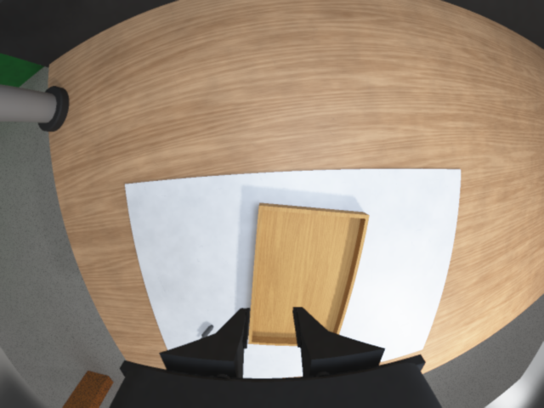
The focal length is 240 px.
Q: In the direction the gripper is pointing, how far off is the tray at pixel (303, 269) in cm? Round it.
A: 23 cm in the pointing direction.
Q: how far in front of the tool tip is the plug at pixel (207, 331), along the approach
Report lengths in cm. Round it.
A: Something like 21 cm.
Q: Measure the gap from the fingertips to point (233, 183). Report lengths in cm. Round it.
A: Distance is 24 cm.
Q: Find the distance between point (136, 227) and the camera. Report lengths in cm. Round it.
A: Depth: 35 cm.
